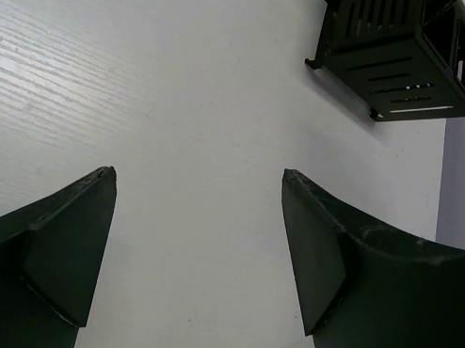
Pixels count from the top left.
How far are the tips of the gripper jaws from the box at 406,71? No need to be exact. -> Approx. 35 cm
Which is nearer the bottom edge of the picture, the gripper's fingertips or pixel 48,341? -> Pixel 48,341
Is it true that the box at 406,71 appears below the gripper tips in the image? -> No
